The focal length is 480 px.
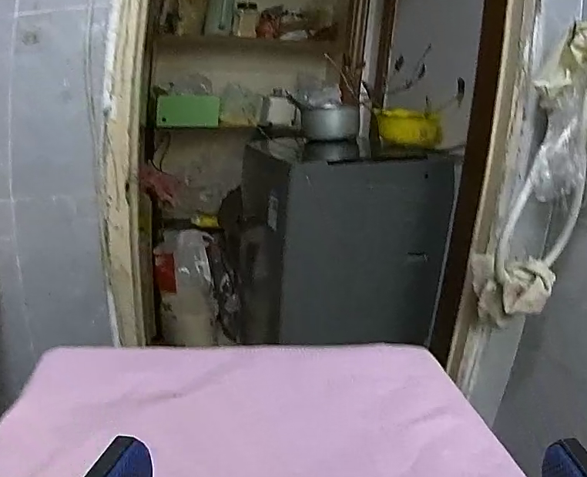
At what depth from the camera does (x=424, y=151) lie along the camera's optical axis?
4.323 feet

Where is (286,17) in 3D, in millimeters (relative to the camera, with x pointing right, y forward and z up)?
(-49, 1906, 963)

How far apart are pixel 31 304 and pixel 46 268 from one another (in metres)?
0.071

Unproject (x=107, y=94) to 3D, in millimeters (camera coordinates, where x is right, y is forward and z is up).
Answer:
(-287, 670, 227)

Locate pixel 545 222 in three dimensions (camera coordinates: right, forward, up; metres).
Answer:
(0.487, 0.836, 0.044)

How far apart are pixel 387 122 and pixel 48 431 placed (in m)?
1.205

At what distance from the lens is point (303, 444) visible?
1.244 feet

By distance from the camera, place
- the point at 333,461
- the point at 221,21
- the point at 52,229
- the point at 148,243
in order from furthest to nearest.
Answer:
the point at 221,21
the point at 148,243
the point at 52,229
the point at 333,461

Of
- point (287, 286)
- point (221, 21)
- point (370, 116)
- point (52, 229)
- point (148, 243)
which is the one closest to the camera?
point (52, 229)

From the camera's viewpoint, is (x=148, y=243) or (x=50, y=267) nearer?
(x=50, y=267)

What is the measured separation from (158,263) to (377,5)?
53.02 inches

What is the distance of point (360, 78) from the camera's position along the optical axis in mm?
1922

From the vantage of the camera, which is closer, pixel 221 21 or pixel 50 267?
pixel 50 267

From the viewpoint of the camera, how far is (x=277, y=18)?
1.896 m

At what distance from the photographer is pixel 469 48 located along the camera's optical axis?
1.221 m

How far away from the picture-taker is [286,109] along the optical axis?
6.310 feet

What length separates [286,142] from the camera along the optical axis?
157.5cm

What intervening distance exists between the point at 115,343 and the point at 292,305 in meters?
0.553

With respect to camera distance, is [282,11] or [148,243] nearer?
[148,243]

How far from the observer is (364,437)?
1.290 feet

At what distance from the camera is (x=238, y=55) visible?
1944 millimetres

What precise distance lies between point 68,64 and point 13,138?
0.461ft

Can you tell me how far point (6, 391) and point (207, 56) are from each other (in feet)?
5.181
